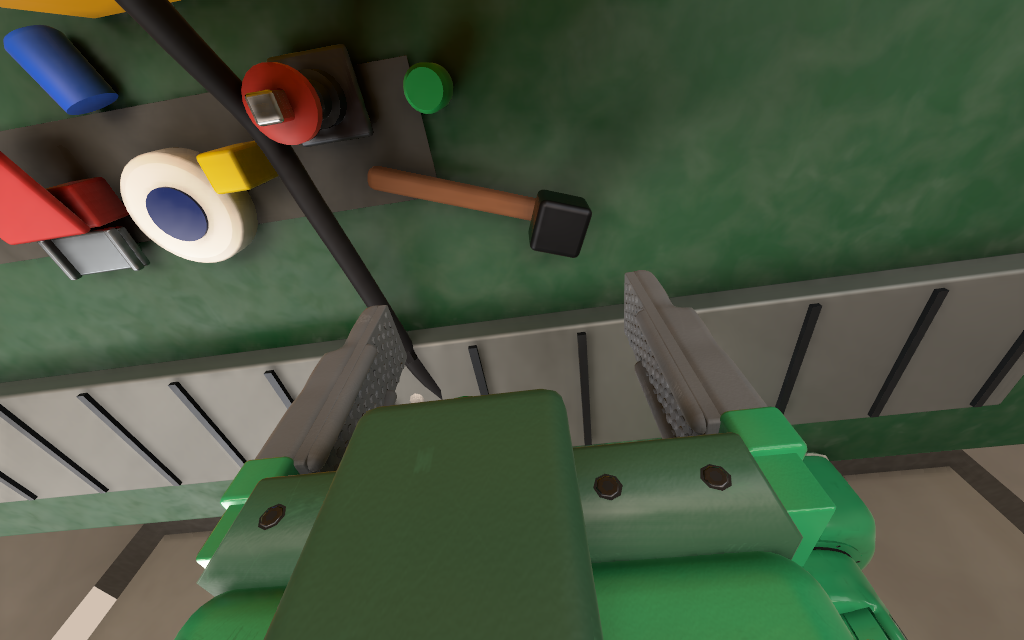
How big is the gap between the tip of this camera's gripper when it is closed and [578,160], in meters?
0.277

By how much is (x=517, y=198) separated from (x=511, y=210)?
13mm

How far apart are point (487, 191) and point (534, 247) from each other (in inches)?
2.98

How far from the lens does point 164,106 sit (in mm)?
345

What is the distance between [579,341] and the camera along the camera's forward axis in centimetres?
44.5

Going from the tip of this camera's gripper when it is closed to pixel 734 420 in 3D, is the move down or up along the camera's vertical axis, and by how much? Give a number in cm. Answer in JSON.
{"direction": "down", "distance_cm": 2.3}

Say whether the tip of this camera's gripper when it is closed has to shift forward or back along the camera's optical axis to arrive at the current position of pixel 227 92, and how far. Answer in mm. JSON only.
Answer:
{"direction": "forward", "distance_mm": 107}

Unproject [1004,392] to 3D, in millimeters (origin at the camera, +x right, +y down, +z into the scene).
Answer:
(653, 96, 502)

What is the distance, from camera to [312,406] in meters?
0.107

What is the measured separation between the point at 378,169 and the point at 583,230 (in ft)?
0.669

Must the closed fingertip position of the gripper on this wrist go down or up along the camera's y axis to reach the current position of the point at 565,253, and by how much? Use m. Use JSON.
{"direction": "up", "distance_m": 0.063}

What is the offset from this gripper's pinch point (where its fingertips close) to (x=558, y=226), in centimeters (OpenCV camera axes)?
(4.4, -8.5, 19.0)

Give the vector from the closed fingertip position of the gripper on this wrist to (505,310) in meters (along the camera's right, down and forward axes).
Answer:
(-0.007, -0.011, 0.315)

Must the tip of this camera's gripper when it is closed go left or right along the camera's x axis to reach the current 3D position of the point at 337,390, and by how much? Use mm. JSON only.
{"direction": "left", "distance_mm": 50}

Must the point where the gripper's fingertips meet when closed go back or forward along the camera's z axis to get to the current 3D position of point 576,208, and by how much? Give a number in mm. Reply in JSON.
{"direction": "forward", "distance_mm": 183}

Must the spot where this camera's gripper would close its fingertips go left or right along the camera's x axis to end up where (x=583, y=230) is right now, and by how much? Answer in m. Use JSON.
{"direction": "right", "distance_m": 0.068}

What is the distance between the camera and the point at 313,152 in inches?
14.45

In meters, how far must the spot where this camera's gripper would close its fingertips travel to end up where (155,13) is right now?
0.270

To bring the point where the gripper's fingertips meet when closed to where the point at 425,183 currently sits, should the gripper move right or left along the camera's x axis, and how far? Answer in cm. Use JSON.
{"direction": "left", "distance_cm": 8.2}

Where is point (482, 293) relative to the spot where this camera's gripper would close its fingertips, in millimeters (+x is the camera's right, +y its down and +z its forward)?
(-34, -31, 301)
